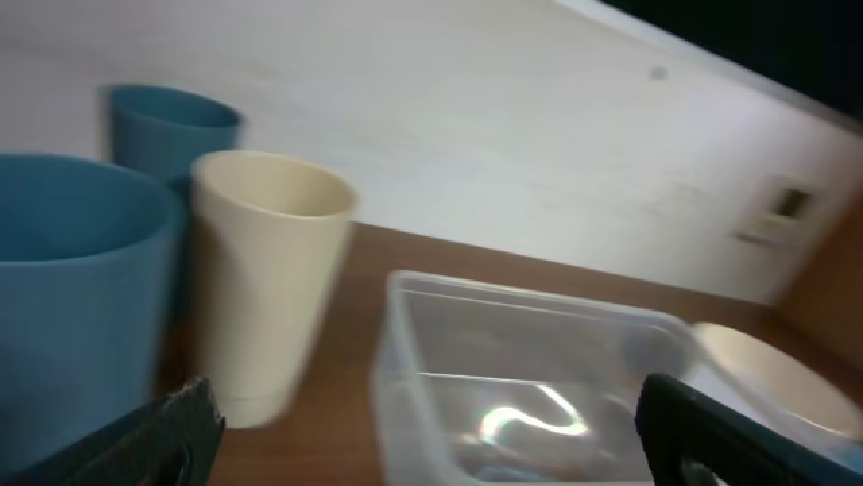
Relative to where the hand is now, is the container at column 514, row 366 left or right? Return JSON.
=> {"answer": "right"}
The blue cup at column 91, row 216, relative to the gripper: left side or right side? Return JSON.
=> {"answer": "left"}
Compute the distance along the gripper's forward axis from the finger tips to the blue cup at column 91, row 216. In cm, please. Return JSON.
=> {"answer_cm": 11.8}
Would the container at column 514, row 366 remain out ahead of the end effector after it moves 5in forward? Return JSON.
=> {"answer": true}
